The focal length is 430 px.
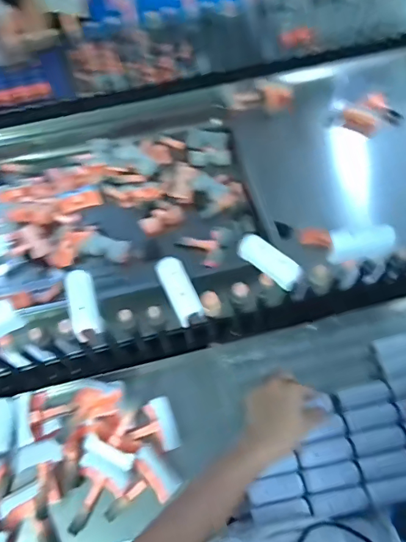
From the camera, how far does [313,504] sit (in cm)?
60.4

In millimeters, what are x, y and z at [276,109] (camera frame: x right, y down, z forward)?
(170, -370, 990)

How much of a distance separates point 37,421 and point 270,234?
0.492 m

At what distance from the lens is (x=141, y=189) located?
2.874 feet

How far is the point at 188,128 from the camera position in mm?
929

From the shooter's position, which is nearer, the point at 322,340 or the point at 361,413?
the point at 361,413

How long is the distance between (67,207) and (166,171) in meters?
0.215

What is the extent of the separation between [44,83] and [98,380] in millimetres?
655

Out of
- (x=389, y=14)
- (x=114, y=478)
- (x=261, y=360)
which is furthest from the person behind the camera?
(x=389, y=14)

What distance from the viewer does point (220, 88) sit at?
999 mm

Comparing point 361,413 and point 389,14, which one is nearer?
point 361,413

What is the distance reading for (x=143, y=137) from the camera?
0.927 m

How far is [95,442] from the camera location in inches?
24.78

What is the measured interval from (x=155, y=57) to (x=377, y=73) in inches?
24.62

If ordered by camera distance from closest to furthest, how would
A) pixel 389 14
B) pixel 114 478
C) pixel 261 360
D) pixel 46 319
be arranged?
pixel 46 319 < pixel 114 478 < pixel 261 360 < pixel 389 14

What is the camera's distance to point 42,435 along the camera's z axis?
0.665 metres

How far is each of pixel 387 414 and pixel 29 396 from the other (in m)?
0.552

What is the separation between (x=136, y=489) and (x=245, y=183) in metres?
0.585

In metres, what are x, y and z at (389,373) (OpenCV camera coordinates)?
(0.291, 0.159, 0.678)

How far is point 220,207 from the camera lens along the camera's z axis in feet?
2.801

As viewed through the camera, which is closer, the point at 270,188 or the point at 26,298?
the point at 26,298

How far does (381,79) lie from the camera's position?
119.4cm

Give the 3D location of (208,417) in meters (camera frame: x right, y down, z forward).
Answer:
(0.009, 0.231, 0.689)
